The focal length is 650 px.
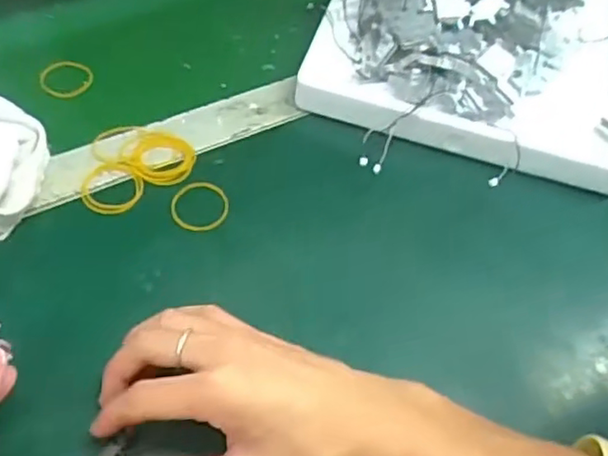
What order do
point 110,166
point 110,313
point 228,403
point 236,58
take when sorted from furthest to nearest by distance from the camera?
1. point 236,58
2. point 110,166
3. point 110,313
4. point 228,403

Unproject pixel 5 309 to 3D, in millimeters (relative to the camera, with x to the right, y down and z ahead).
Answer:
(-167, 46, 358)

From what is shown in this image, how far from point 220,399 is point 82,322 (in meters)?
0.111

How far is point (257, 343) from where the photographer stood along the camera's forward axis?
12.78 inches

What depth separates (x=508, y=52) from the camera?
1.683ft

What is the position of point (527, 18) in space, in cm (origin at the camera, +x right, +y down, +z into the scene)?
(17.2, -16.1, 50.0)

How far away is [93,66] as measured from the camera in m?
0.518

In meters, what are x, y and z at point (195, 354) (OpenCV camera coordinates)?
(-0.054, 0.063, 0.318)

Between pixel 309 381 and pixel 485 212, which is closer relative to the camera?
pixel 309 381

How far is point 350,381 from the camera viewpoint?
12.57 inches

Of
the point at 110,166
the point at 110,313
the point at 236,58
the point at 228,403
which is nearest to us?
the point at 228,403

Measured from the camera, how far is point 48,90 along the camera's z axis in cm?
49.5

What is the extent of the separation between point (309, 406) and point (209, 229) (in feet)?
0.527

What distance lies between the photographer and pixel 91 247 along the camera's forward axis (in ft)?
1.312

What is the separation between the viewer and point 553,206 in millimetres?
485

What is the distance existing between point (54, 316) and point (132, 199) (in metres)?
0.098

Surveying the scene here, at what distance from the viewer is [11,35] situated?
530 millimetres

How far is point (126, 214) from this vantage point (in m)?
0.420

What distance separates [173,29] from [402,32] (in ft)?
0.677

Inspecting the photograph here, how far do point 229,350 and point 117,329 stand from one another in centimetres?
8.7

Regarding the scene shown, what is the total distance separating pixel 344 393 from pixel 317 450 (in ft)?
0.095

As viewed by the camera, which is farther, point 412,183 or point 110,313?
point 412,183

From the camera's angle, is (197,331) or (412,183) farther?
(412,183)
